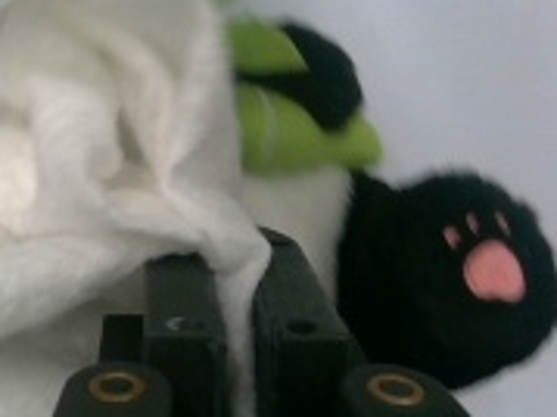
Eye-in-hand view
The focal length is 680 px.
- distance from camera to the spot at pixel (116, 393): 0.07 m
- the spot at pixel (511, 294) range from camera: 0.14 m
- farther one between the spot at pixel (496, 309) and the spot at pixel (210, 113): the spot at pixel (496, 309)
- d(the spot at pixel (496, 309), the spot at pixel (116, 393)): 0.09 m
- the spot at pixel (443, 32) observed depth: 0.30 m
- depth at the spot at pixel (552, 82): 0.30 m
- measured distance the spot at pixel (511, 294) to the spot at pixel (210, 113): 0.08 m
